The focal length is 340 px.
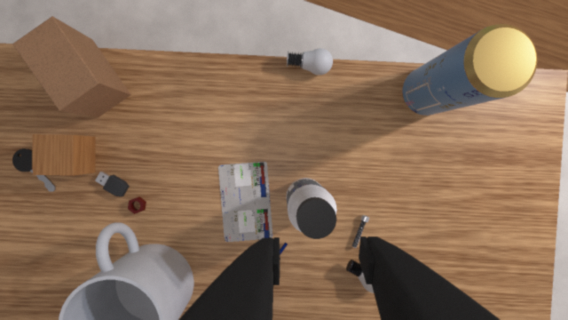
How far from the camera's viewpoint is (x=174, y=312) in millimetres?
311

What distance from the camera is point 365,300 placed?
1.253ft

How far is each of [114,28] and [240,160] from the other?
200 millimetres

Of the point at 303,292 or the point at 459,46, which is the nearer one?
the point at 459,46

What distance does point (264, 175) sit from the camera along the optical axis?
37.6 cm

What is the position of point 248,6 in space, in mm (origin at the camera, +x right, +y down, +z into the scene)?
(-40, -168, 373)

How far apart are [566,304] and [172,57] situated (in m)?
0.52

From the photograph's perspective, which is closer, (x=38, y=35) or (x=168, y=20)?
(x=38, y=35)

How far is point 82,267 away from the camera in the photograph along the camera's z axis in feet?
1.24

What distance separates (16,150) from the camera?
37.4cm

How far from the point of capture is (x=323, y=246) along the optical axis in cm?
38.0

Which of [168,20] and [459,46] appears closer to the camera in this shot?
[459,46]

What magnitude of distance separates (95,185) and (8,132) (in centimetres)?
11.1

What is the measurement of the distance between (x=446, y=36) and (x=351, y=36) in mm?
872

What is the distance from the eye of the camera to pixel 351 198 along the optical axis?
0.38m

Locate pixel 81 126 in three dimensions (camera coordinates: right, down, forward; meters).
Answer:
(-0.223, -0.037, 0.373)

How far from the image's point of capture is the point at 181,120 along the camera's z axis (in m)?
0.37
